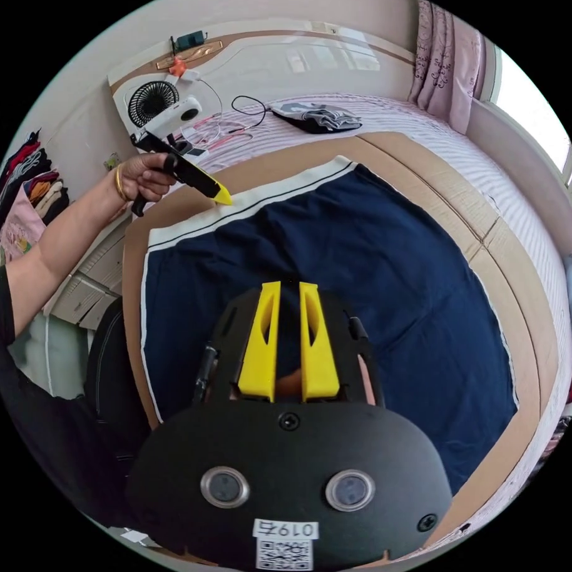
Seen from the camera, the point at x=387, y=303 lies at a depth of 26.6 cm.
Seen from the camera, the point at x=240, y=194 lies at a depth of 39.2 cm.
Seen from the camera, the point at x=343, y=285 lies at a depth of 28.5 cm.
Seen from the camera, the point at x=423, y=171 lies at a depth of 42.9 cm.
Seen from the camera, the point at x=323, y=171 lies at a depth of 39.7 cm.
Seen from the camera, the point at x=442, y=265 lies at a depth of 28.0 cm.
